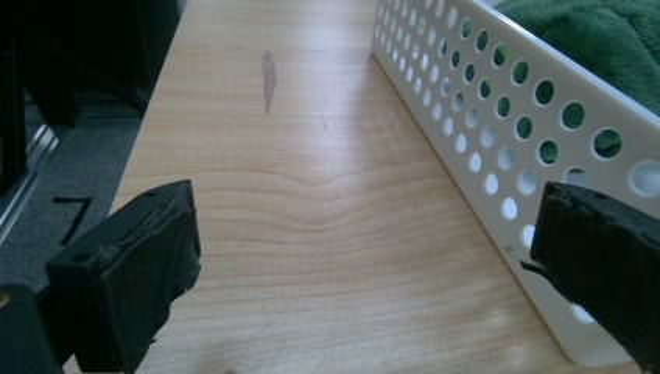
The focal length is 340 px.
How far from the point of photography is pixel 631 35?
167 mm

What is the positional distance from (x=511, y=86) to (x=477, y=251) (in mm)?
75

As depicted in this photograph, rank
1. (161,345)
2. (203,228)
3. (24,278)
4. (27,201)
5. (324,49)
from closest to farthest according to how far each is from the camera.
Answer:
1. (161,345)
2. (203,228)
3. (324,49)
4. (24,278)
5. (27,201)

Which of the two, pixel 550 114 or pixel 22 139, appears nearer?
pixel 550 114

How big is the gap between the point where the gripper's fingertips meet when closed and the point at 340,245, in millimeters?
47

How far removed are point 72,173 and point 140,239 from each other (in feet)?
3.681

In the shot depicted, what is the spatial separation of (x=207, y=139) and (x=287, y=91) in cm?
7.4

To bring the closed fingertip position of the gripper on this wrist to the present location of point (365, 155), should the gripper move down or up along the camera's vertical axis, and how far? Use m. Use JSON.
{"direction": "up", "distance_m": 0.021}

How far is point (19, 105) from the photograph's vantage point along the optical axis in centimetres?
86.2

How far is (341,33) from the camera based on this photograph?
1.068 feet

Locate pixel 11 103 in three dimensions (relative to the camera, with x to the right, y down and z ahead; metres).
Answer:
(-0.802, -0.211, 0.845)

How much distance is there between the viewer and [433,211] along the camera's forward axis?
173mm

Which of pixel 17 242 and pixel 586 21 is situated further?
pixel 17 242

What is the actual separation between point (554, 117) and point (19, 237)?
1069mm

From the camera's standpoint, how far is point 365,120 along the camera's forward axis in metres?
0.224

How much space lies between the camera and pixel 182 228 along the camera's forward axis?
80 mm

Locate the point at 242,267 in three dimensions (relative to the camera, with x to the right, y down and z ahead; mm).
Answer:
(-36, 33, 138)

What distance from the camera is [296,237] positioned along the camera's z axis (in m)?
0.151

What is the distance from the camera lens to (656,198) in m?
0.093

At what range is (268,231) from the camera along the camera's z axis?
151mm

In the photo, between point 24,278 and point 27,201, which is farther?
point 27,201

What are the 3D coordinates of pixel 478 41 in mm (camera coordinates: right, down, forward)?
(72, -70, 162)

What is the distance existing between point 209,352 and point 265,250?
0.045m

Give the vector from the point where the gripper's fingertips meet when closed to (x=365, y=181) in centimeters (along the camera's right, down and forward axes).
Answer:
(0.9, -0.5, 7.1)

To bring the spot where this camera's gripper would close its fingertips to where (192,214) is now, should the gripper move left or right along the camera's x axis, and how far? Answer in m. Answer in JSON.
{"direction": "left", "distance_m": 0.044}

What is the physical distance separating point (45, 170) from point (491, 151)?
1.176 metres

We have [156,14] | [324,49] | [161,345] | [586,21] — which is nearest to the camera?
[161,345]
